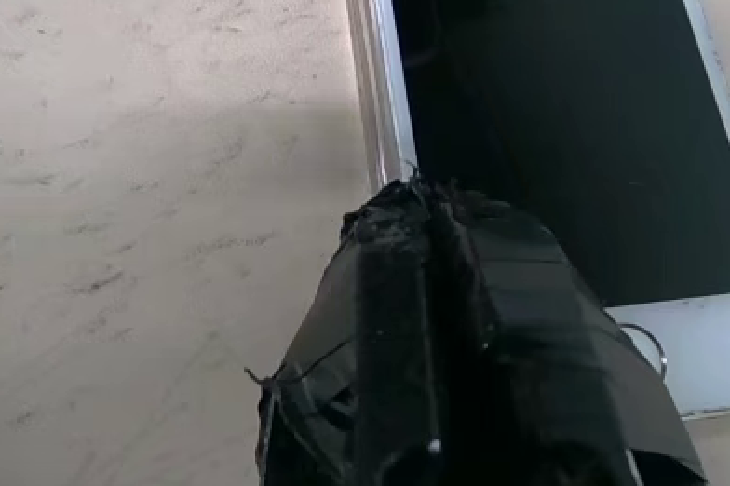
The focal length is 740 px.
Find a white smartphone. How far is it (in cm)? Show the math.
Location: (544, 6)
Edges: (370, 153), (711, 44)
Span in the image = √((711 - 370)² + (153 - 44)²) = 358 px
Actual span ≈ 6.3 cm
Distance = focal length × actual span / span in the image = 740 × 6.3 / 358 = 13.0 cm
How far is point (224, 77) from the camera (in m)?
0.124
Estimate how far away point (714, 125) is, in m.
0.122
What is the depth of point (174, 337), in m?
0.111
